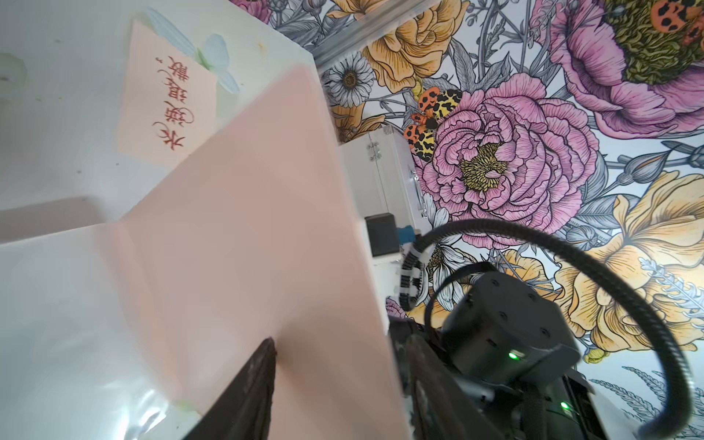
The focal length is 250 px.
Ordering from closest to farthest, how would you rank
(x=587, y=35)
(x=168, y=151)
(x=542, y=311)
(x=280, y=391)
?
(x=280, y=391)
(x=542, y=311)
(x=168, y=151)
(x=587, y=35)

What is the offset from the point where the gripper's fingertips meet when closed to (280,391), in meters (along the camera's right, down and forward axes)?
(-0.026, 0.017, 0.004)

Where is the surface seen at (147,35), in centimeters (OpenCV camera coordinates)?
(-20.9, -17.7, 26.2)

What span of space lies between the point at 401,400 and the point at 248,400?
0.150ft

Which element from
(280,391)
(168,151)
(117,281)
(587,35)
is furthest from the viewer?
(587,35)

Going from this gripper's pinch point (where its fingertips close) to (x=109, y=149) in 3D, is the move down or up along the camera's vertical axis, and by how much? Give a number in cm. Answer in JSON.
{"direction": "up", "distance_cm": 10.2}

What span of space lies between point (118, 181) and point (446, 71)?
1.939ft

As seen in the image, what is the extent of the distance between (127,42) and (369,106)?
18.97 inches

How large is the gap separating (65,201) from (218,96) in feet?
0.66

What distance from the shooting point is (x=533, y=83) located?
480 millimetres

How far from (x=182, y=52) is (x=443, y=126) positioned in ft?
1.63

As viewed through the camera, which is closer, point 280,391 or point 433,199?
point 280,391

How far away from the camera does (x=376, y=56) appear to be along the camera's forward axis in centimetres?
59.3

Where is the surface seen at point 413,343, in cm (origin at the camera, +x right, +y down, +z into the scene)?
(2.5, 4.4, 8.9)

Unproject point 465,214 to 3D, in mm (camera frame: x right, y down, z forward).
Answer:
(285, 3, 582)

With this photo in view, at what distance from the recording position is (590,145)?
1.525 ft

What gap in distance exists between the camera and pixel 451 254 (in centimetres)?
61.9

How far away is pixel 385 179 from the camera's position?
0.46 meters

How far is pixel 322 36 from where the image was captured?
1.893 ft

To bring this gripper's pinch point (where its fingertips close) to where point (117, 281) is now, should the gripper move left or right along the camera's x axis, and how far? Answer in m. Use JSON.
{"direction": "left", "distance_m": 0.180}

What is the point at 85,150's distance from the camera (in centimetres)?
19.8

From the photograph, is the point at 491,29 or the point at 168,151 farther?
the point at 491,29

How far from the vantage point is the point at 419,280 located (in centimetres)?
22.7

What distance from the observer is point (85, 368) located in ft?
0.56

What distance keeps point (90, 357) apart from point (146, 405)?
5.7 centimetres

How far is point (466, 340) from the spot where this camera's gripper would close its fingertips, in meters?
0.13

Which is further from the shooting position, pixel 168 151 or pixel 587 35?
pixel 587 35
